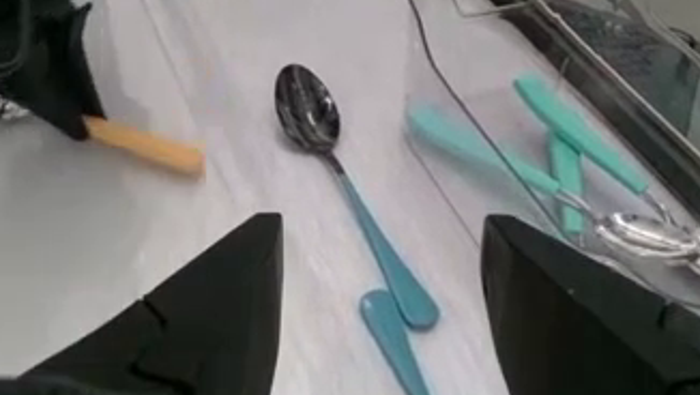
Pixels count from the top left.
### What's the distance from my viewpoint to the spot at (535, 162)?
48.9cm

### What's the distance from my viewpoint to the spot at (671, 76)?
51.8cm

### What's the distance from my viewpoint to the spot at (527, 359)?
9.2cm

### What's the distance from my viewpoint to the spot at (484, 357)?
38.7cm

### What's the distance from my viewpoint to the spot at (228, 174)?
45.2cm

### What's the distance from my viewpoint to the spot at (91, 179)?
43.7cm

